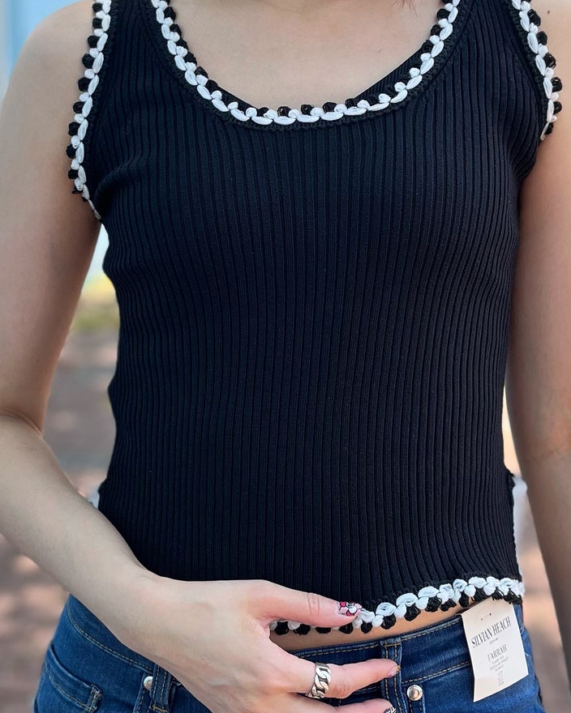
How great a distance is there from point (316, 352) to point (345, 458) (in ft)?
0.30

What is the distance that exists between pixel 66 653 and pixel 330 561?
0.26m

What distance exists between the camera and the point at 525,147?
4.19 feet

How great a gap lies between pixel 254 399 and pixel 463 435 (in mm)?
190

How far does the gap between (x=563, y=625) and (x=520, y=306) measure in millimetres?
311

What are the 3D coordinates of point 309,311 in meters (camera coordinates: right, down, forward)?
(0.02, -0.04, 1.23)

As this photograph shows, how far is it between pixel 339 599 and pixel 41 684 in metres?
0.30

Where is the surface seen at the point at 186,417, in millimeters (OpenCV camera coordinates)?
(-83, 50, 1270)

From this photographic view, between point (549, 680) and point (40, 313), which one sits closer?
point (40, 313)

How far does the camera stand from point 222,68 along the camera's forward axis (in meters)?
1.28

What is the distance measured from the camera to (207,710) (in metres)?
1.26

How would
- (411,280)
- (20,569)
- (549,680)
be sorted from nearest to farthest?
(411,280) < (549,680) < (20,569)

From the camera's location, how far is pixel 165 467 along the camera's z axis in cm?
129

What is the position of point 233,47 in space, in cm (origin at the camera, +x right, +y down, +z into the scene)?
(-5, -27, 130)

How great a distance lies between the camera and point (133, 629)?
46.2 inches

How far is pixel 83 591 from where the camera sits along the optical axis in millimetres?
1219

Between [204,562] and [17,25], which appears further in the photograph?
[17,25]

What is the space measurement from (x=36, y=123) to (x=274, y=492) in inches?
15.0

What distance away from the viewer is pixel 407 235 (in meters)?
1.22

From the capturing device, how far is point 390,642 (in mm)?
1253

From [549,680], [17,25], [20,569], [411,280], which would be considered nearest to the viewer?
[411,280]

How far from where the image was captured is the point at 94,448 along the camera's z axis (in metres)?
6.38

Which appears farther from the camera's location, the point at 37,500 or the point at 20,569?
the point at 20,569
